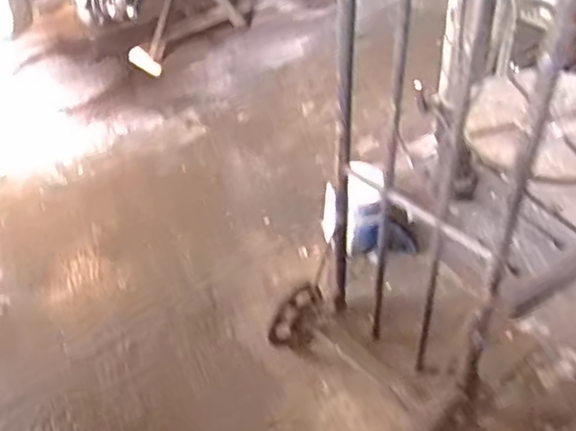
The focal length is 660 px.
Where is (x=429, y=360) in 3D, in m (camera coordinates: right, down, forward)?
(0.333, 0.343, 1.591)

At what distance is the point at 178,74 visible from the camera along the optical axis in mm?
2617

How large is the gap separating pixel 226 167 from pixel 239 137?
0.714ft

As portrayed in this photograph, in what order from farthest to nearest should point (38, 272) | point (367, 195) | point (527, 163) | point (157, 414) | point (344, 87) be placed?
1. point (38, 272)
2. point (367, 195)
3. point (157, 414)
4. point (344, 87)
5. point (527, 163)

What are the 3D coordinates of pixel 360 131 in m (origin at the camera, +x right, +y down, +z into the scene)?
(0.251, -0.294, 2.310)

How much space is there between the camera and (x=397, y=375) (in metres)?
1.615

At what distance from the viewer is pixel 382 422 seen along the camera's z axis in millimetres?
1523

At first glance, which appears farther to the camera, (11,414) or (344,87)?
(11,414)

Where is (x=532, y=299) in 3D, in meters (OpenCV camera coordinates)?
(0.622, 0.212, 1.720)

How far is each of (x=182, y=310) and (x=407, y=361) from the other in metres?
0.605

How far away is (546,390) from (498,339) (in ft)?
0.492

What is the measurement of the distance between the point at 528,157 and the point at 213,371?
943 mm

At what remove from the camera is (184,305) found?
1.798m

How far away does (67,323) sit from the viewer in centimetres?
176.9

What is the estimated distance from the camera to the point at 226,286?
1.827 m

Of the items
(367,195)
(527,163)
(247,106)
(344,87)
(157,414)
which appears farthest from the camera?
(247,106)

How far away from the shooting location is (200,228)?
2008 millimetres

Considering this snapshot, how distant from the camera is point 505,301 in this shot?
175.6cm

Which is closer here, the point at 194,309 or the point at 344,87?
the point at 344,87

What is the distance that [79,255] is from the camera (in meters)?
1.957

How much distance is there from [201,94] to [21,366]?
4.044 ft

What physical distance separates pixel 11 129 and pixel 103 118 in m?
0.350
